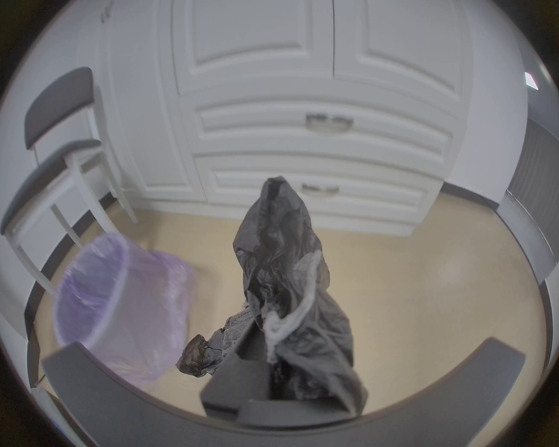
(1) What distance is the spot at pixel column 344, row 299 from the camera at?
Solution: 13.7 inches
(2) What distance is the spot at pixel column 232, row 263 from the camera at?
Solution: 17.4 inches
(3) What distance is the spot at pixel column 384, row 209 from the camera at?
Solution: 16.9 inches
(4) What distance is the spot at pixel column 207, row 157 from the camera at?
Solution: 16.3 inches
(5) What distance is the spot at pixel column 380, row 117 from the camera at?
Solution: 10.3 inches
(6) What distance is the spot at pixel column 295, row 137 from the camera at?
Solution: 13.4 inches
